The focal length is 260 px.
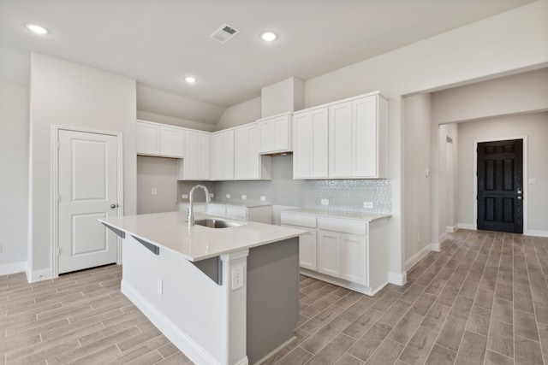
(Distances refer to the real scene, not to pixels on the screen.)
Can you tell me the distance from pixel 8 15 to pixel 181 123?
3064mm

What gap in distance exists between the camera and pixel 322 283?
3.28 metres

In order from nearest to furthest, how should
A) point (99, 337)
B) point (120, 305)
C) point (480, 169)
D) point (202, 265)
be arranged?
point (202, 265), point (99, 337), point (120, 305), point (480, 169)

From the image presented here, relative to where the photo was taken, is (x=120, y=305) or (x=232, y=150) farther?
(x=232, y=150)

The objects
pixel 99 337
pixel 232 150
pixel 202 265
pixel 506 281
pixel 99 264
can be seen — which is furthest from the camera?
pixel 232 150

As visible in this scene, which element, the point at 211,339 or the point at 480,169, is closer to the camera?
the point at 211,339

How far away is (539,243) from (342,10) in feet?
19.8

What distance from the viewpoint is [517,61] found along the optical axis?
2.46m

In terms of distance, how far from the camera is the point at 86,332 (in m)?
2.24

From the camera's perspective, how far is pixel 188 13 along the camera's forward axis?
2.51 metres

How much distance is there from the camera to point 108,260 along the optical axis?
3.92m

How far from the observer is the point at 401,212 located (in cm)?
321

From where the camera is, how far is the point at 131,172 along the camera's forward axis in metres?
4.12

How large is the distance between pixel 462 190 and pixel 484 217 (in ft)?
2.64

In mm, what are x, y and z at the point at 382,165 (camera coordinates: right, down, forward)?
(1331, -210, 3148)

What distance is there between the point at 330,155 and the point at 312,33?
1.46m

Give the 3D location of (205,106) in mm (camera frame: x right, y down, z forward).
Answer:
(-1462, -1616, 5434)

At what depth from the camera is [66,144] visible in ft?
11.6

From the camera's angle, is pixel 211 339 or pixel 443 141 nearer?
pixel 211 339

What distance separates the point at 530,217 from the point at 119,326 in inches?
316

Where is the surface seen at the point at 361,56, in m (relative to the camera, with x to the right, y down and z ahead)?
(1.16, -1.66, 3.39)

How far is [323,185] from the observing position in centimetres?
396

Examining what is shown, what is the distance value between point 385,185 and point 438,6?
191 cm
